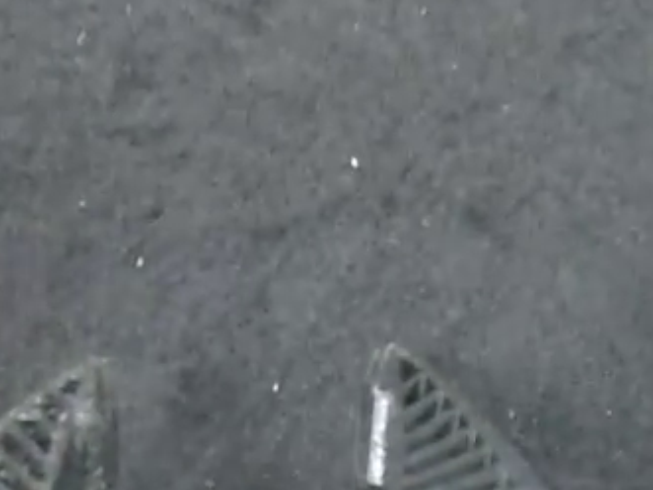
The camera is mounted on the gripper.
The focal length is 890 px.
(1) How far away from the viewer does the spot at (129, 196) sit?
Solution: Approx. 13.8 cm.
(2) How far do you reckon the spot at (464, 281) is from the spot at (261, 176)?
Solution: Approx. 3.6 cm.
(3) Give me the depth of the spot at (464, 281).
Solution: Approx. 14.6 cm.
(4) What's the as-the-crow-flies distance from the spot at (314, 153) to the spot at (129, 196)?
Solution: Approx. 3.0 cm.
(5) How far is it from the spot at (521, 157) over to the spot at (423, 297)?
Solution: Approx. 2.8 cm.
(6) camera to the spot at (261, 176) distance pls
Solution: Approx. 14.2 cm.
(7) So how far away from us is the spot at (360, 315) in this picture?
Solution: Approx. 14.2 cm.
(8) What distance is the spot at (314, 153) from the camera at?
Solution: Approx. 14.4 cm.
